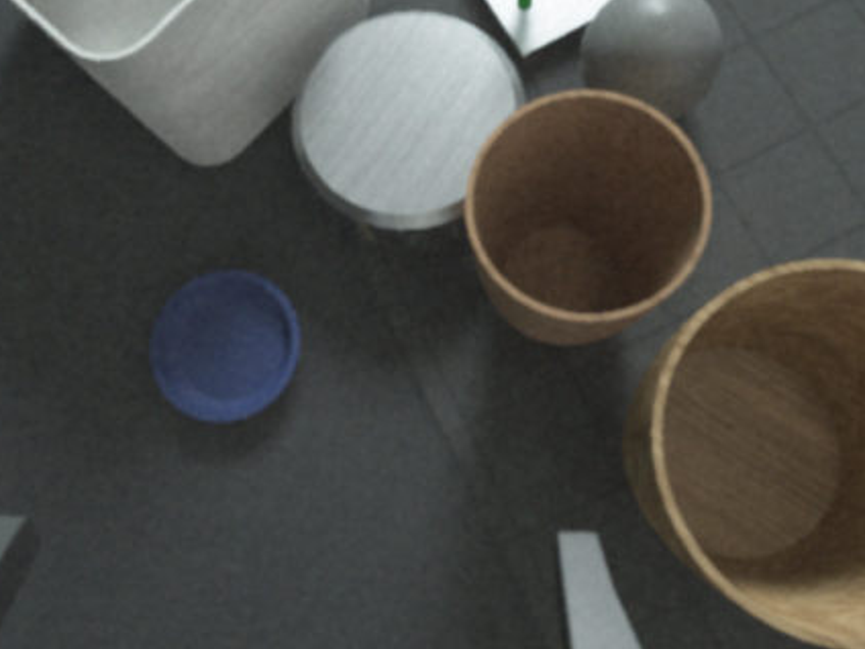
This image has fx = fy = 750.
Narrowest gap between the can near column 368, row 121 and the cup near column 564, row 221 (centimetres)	0.8
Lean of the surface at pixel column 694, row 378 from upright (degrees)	90
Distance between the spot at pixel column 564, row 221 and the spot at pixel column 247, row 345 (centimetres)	12.9
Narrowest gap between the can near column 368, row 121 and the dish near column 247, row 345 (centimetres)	3.5
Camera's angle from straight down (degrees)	11
